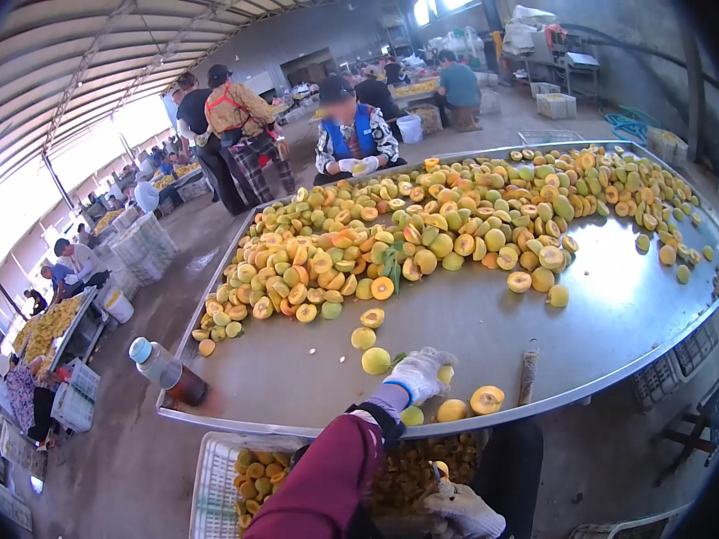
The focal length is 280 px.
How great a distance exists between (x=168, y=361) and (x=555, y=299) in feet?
3.197

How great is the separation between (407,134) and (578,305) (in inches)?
104.59

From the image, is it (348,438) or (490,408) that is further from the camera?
(490,408)

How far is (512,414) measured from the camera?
14.63 inches

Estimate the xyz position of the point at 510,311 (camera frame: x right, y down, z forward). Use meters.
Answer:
(0.358, 0.099, 0.576)

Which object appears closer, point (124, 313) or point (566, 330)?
point (566, 330)

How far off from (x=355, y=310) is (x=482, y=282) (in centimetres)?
34.7

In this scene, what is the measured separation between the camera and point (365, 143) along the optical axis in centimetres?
135.0

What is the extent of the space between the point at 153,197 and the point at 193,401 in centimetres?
441.1

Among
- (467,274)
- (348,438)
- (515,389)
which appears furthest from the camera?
(467,274)

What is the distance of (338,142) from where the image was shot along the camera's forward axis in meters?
1.359

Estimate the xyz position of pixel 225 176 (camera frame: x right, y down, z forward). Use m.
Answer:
(-1.323, -0.928, 2.393)

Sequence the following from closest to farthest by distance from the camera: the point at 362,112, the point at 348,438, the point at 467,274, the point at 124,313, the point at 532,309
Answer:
the point at 348,438 < the point at 532,309 < the point at 467,274 < the point at 362,112 < the point at 124,313

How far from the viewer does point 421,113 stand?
104.04 inches

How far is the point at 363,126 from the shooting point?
129.8cm

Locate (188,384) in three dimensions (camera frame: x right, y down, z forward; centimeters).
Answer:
(-47.8, 33.1, 62.2)

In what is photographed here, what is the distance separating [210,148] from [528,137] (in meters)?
2.706

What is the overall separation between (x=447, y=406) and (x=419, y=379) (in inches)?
4.28

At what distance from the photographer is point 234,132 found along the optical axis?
171.8 centimetres

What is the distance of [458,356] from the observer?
1.761ft

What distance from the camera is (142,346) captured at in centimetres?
49.2

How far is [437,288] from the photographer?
0.706m
